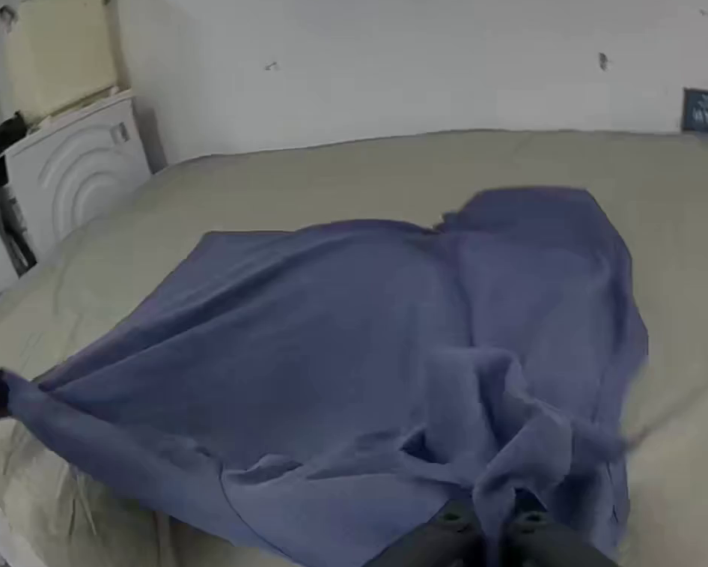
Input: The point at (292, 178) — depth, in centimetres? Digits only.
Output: 95.1
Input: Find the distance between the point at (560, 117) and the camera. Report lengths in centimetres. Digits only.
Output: 98.4
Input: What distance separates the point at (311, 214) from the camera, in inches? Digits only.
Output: 28.0
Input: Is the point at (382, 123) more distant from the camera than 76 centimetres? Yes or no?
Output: yes
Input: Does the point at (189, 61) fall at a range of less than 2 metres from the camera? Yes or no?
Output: yes
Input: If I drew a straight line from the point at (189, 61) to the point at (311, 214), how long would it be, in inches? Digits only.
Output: 43.5
